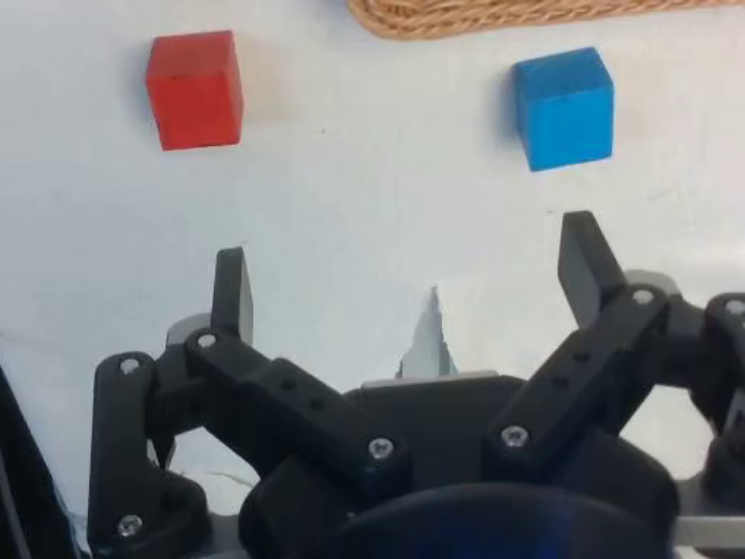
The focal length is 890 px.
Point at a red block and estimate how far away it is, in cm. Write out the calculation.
Pixel: (193, 79)
Edge pixels: (189, 35), (200, 146)
Size in the image = sqrt((200 - 189)**2 + (146 - 35)**2) = 112 px
Real size ~ 6.5 cm
Depth = focal length * real size / size in the image = 890 * 6.5 / 112 = 51.7 cm
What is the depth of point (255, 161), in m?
0.61
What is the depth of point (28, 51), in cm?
56.2
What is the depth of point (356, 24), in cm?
54.3
